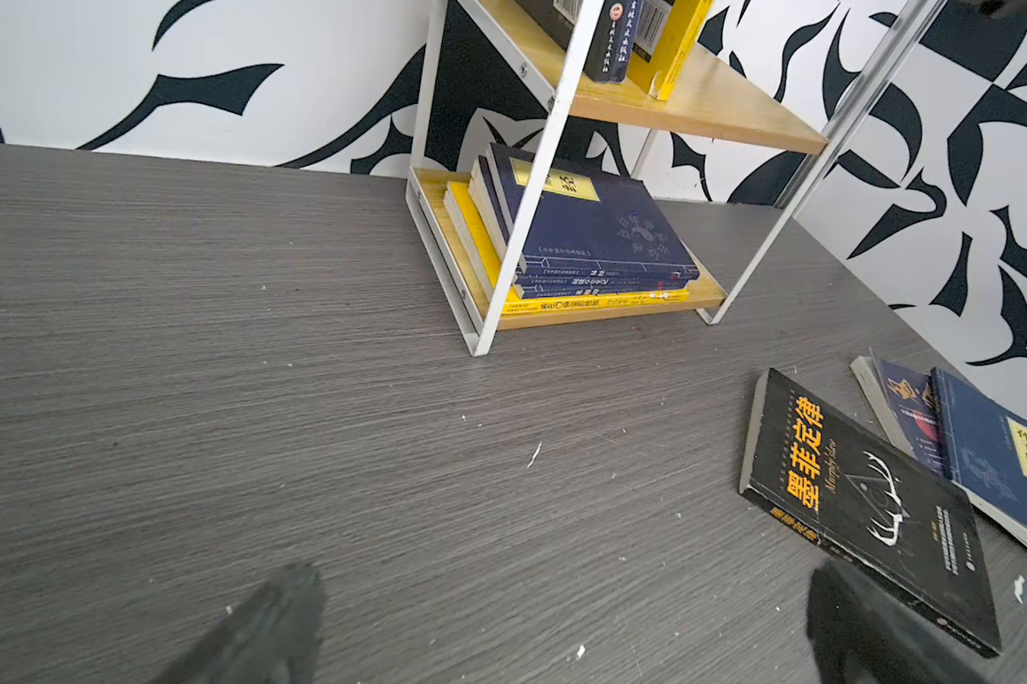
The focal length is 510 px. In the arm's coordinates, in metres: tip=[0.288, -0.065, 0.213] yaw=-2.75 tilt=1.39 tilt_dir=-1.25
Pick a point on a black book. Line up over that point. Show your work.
Black book: at (823, 473)
Spot straight below the gripper: below the image
Gap right in the image ≈ 0.309 m
Gap up in the image ≈ 0.216 m
Image right, in the arm's axes = (cos(yaw), sin(yaw)) = (cos(-2.75), sin(-2.75)) = (-0.924, -0.382)
Image up, in the arm's axes = (-sin(yaw), cos(yaw)) = (0.382, -0.924)
Move = gap right × image right + gap up × image up = 0.309 × (-0.924, -0.382) + 0.216 × (0.382, -0.924) = (-0.203, -0.318) m
Target = tip + move = (0.288, -0.065) + (-0.203, -0.318) = (0.085, -0.383) m
Distance to move = √((-0.203)² + (-0.318)²) = 0.377 m
Lined up to begin with (within 0.02 m)? 0.377 ≥ 0.02, so no
